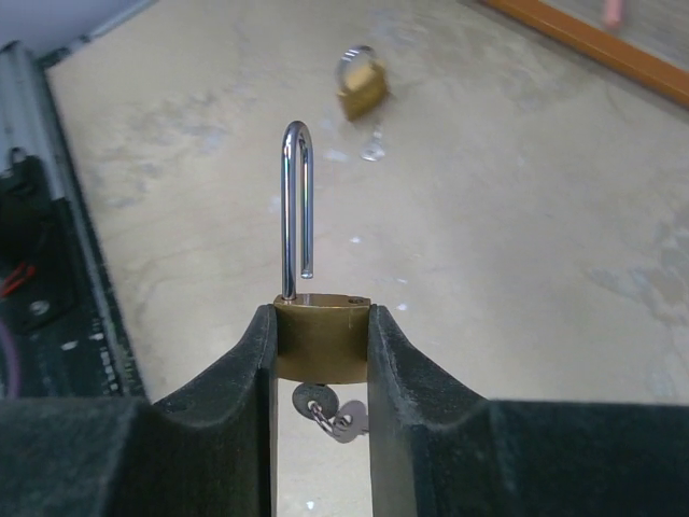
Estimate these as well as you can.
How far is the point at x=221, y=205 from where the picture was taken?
The point at x=221, y=205 sits about 44.8 centimeters away.
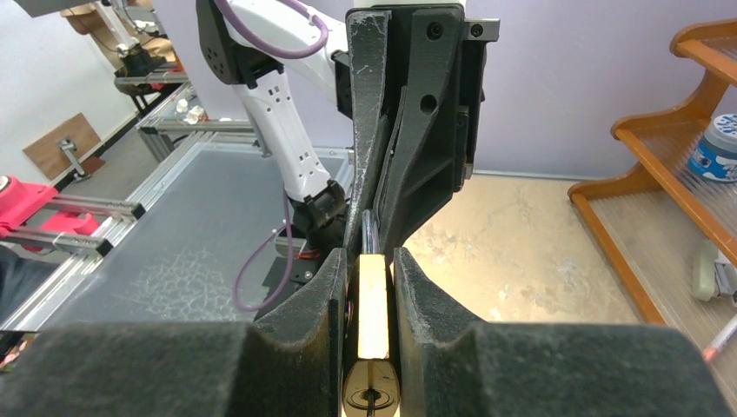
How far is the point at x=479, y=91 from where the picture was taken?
The point at x=479, y=91 sits about 20.3 centimeters away.
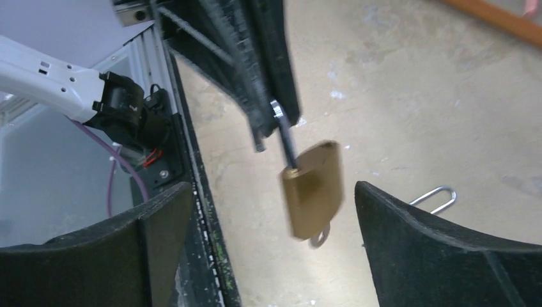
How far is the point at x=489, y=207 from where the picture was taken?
The point at x=489, y=207 sits about 31.6 centimeters away.
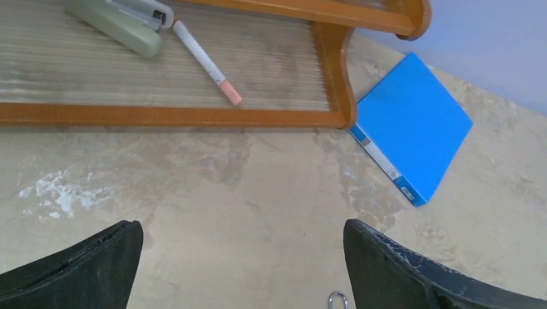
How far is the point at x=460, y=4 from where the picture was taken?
The point at x=460, y=4 sits about 52.0 centimeters away.
